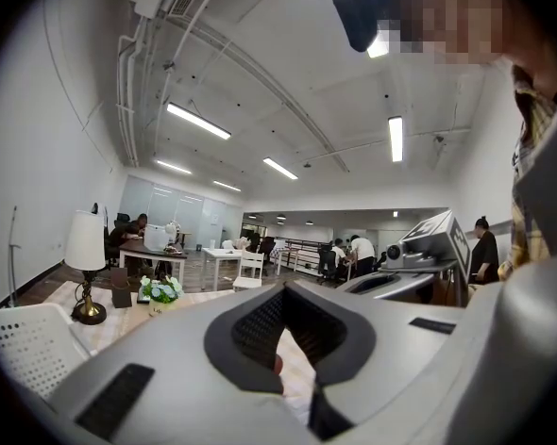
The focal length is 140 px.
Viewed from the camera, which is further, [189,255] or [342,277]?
[189,255]

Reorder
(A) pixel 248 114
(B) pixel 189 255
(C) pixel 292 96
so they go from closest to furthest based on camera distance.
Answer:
(C) pixel 292 96 → (A) pixel 248 114 → (B) pixel 189 255

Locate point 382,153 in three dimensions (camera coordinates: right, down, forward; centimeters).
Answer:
(253.2, -165.1, 274.3)

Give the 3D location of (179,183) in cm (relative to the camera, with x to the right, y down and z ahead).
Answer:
(-373.3, -142.7, 464.5)

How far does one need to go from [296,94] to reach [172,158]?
15.779ft

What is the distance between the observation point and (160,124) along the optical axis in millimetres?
2734

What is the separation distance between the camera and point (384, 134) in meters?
2.14

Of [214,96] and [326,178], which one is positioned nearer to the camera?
[214,96]

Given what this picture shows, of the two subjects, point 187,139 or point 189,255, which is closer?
point 187,139

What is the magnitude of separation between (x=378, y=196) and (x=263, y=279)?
3719mm

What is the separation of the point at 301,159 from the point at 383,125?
97.40 inches

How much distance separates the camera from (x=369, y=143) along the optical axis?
209.7 centimetres

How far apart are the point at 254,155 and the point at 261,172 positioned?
1220 mm

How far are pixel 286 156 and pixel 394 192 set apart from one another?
126.58 inches

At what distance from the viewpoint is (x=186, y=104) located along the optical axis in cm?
213.8

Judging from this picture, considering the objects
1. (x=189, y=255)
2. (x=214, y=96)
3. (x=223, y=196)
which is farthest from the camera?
(x=223, y=196)

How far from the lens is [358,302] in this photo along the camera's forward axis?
6.4 centimetres

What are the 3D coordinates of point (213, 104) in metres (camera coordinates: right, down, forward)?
(-1.334, -2.376, 2.196)

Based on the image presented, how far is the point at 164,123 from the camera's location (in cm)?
267.9

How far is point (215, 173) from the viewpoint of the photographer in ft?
17.59

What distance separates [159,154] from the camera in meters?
3.86

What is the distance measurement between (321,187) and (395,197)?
2.22 metres

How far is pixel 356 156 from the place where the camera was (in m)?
3.15
